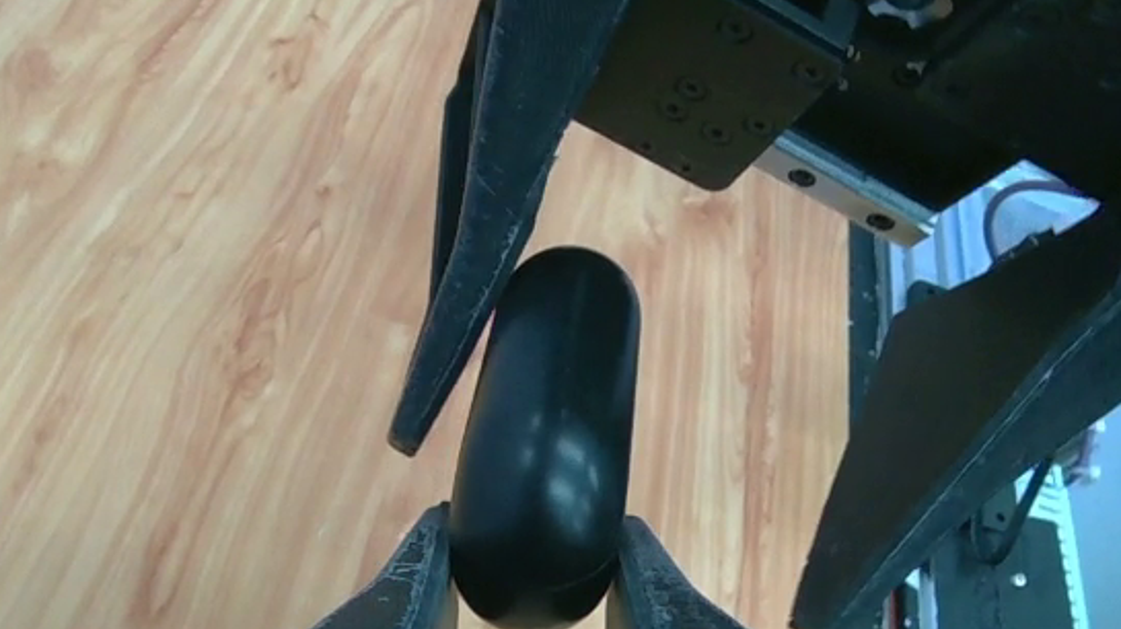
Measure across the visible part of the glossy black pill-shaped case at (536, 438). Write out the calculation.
Real span ≈ 2.3 cm
Edges: (465, 428), (630, 453)
Span in pixels = sqrt((630 - 465)^2 + (453 - 428)^2) = 167 px
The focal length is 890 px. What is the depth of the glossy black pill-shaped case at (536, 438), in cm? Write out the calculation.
Distance from the camera = focal length * real span / span in pixels = 890 * 2.3 / 167 = 12.3 cm
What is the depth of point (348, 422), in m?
0.490
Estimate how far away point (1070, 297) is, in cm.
14.2
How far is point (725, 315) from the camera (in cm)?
60.7
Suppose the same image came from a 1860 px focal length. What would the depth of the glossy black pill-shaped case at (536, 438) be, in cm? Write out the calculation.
Distance from the camera = focal length * real span / span in pixels = 1860 * 2.3 / 167 = 25.6 cm
